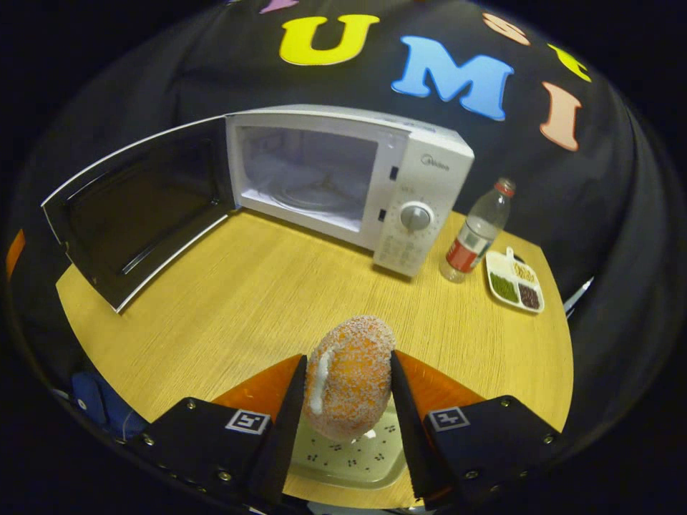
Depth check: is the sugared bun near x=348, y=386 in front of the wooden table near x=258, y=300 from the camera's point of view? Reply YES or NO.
YES.

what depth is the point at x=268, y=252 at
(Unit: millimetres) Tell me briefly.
Depth: 384 millimetres.

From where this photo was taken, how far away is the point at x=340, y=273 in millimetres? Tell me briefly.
Maybe 370 millimetres.

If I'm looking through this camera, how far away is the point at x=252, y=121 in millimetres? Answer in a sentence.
Its depth is about 293 millimetres.

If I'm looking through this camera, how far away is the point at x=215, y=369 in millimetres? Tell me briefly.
About 219 millimetres from the camera.

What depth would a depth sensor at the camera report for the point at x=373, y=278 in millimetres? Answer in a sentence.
Its depth is about 370 millimetres.

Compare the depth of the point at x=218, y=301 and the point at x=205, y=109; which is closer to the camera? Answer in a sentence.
The point at x=218, y=301 sits closer.

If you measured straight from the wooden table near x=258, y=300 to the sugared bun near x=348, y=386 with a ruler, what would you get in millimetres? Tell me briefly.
Close to 235 millimetres.

